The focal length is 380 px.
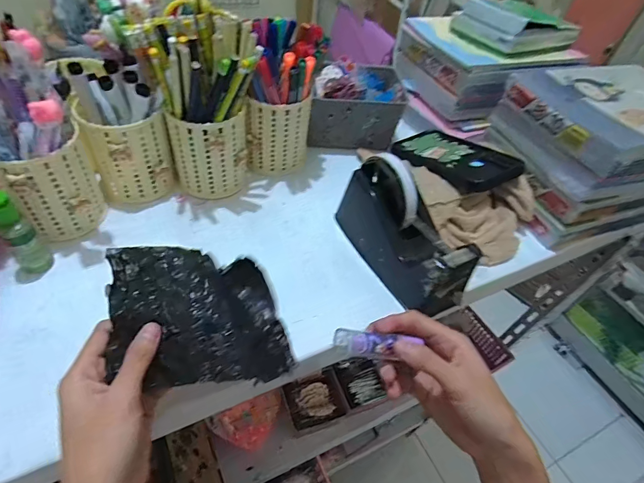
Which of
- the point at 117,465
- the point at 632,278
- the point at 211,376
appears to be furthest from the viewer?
the point at 632,278

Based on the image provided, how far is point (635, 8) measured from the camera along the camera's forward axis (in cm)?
197.8

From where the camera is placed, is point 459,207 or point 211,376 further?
point 459,207

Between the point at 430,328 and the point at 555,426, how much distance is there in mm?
1801

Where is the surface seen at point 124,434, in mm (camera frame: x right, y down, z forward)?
(-117, 114, 219)

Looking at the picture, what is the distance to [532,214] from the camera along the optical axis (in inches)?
17.89

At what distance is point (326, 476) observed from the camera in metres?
0.986

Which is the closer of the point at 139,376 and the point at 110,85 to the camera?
the point at 139,376

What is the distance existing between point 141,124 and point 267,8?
6.964 ft

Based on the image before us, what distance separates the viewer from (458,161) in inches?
18.61

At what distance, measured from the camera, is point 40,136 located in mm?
302

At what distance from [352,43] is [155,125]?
180.8 centimetres

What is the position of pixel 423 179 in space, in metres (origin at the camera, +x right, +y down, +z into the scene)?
(0.119, -0.074, 0.453)

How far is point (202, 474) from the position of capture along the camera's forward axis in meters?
0.561

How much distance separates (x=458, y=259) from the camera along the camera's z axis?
33.1 cm

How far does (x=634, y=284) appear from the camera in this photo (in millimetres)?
1346

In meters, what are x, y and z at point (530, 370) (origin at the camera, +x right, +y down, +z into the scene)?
(0.917, 0.570, 1.715)

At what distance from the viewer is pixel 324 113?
49.8 centimetres

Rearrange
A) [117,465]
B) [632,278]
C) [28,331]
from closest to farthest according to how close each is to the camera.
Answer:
1. [117,465]
2. [28,331]
3. [632,278]

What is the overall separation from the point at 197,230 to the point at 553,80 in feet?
1.449

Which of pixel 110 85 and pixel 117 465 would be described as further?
pixel 110 85

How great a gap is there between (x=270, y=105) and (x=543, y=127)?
30.2 centimetres

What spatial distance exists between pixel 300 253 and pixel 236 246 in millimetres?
71
